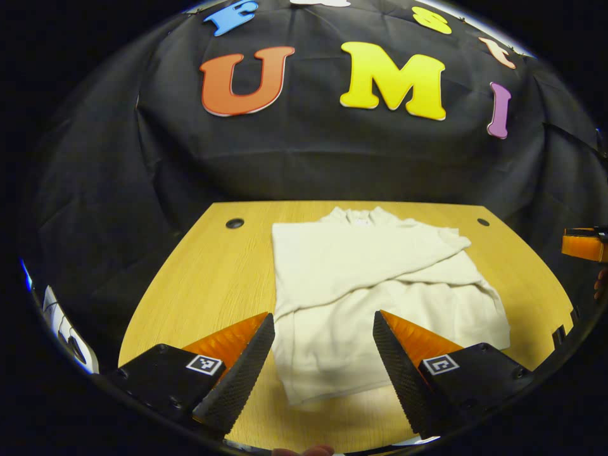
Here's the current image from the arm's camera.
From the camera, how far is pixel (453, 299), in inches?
about 9.9 inches

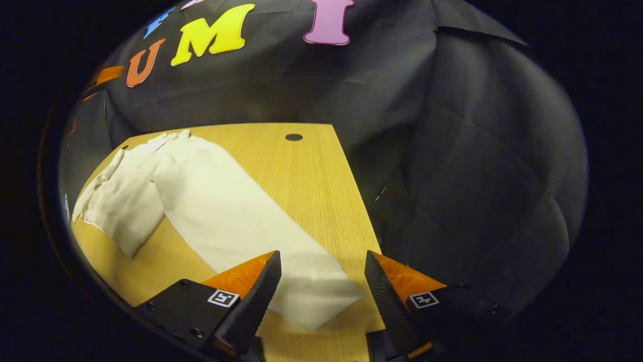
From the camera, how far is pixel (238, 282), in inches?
about 3.4 inches

